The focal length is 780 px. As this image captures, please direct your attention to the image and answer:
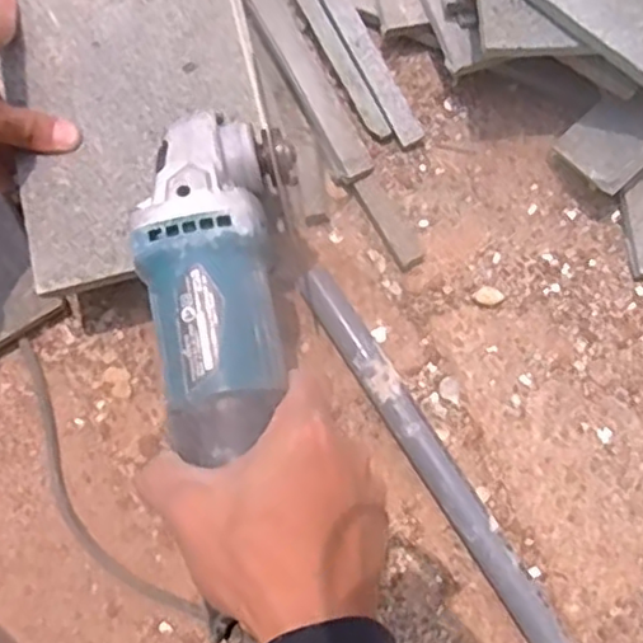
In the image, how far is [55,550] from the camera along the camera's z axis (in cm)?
49.9

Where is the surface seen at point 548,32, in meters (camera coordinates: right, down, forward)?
(0.134, -0.171, 0.450)

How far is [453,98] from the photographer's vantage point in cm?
54.6

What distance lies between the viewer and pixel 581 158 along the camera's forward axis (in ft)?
1.601

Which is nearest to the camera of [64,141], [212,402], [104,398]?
[212,402]

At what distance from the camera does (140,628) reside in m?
0.486

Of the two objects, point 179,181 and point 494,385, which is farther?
point 494,385

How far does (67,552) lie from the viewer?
0.498m

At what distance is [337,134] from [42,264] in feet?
0.654

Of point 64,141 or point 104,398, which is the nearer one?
point 64,141

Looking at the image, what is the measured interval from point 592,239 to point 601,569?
208 millimetres

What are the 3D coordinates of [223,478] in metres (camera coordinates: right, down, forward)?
(-0.040, 0.063, 0.323)

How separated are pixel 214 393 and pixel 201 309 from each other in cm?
3.9

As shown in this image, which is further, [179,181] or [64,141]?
[64,141]

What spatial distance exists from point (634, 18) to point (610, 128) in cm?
7.2

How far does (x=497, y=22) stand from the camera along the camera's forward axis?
0.449 metres

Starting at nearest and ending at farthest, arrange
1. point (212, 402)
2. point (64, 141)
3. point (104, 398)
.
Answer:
point (212, 402) < point (64, 141) < point (104, 398)

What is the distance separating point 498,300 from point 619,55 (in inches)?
6.49

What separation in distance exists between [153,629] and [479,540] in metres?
0.203

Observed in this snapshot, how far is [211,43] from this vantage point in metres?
0.483

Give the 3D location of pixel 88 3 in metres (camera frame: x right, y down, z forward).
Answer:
(-0.147, -0.201, 0.496)

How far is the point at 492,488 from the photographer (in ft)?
1.600

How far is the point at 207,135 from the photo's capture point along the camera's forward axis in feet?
1.271
